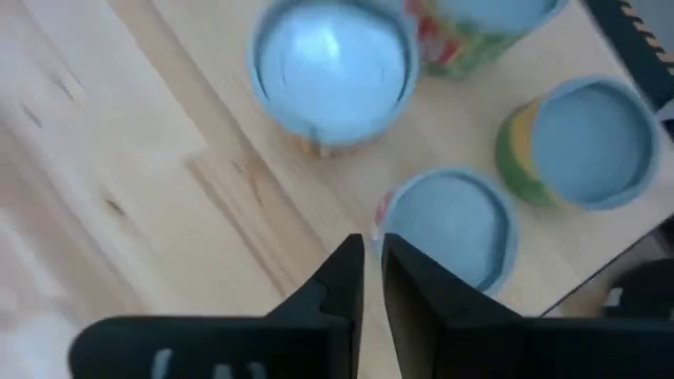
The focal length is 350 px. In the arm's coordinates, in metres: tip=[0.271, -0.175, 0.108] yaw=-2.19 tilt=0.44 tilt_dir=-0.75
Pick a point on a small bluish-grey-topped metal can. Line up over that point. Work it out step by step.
Small bluish-grey-topped metal can: at (333, 54)
Where the gripper would land: (343, 233)
Offset right in the picture ≈ -0.012 m
Offset up in the picture ≈ 0.072 m
Picture right, in the arm's axes = (cos(yaw), sin(yaw)) = (cos(-2.19), sin(-2.19)) = (-0.580, -0.814)
Picture up, in the arm's axes = (-sin(yaw), cos(yaw)) = (0.814, -0.580)
Move = offset right × picture right + offset up × picture up = -0.012 × (-0.580, -0.814) + 0.072 × (0.814, -0.580) = (0.066, -0.032) m
Target = tip + move = (0.271, -0.175) + (0.066, -0.032) = (0.337, -0.207) m
Distance to move = √(0.066² + (-0.032)²) = 0.073 m
Lined up before moving (within 0.02 m)? 0.073 ≥ 0.02, so no
